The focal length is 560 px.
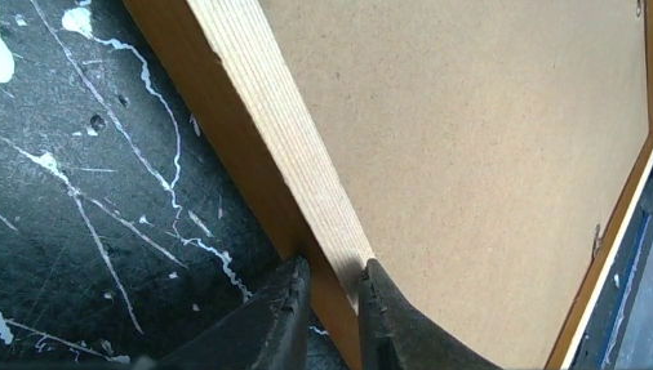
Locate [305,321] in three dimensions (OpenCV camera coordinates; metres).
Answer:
(-0.005, 0.032, 0.130)

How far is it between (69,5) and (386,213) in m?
0.11

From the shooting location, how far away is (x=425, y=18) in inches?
6.94

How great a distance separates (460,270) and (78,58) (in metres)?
0.17

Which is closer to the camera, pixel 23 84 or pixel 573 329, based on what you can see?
pixel 23 84

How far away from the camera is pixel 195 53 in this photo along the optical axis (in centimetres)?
10.7

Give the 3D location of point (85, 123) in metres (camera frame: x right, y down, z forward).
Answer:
(-0.046, -0.012, 0.107)

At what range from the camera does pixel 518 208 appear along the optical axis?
0.26 metres

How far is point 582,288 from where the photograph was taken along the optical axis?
0.36m

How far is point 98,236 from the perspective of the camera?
11.2 centimetres

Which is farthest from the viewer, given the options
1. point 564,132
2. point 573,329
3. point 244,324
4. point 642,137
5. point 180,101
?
point 642,137

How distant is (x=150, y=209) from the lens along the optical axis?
12.0 cm

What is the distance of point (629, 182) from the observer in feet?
1.37

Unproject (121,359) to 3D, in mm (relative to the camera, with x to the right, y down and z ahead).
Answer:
(-44, 38, 120)

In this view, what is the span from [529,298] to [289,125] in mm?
220

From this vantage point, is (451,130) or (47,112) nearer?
(47,112)

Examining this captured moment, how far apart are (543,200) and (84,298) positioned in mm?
235

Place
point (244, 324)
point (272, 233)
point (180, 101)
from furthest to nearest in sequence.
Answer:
point (272, 233), point (180, 101), point (244, 324)

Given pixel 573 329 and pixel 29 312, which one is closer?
pixel 29 312

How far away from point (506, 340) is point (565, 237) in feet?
0.28

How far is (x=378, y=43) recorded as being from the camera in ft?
0.53

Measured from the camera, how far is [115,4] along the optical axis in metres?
0.11

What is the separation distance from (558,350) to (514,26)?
21.0 cm
